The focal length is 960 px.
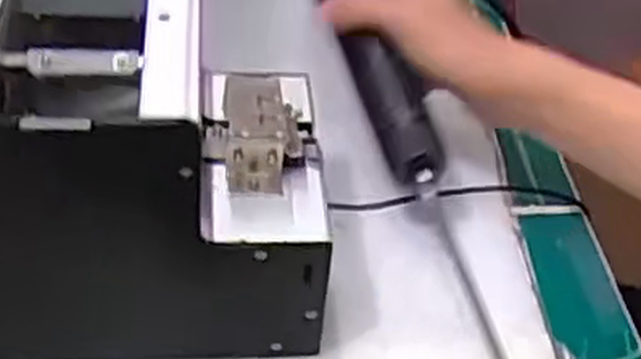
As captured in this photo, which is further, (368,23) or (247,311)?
(368,23)

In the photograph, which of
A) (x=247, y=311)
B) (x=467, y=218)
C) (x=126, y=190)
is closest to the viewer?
(x=126, y=190)

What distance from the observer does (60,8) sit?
1.491 ft

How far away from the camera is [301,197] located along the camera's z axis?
433mm

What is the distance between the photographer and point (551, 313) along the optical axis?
0.488m

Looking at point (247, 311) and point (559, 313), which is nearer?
point (247, 311)

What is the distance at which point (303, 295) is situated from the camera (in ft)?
1.401

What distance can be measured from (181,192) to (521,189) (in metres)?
0.246

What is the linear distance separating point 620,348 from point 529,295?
5.2 centimetres

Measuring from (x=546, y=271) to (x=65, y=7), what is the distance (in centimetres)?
28.1

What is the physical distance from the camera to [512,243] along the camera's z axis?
1.701 feet

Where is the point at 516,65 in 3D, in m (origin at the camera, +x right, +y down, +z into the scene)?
(0.098, -0.057, 0.475)

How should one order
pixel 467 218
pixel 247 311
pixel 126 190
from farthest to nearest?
pixel 467 218 > pixel 247 311 > pixel 126 190

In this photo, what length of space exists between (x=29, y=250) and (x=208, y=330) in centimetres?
8.7

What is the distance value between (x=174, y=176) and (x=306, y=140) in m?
0.102

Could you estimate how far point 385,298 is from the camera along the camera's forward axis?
0.490 m

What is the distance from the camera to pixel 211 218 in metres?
0.423

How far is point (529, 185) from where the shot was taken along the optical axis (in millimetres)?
569

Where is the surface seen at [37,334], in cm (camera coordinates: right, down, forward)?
(-12.1, 6.6, 42.5)

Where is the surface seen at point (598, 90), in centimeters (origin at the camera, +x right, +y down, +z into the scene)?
(13.7, -4.4, 46.8)

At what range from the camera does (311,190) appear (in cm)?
44.0

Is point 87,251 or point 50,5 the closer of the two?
point 87,251

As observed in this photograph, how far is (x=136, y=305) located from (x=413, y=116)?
0.167m
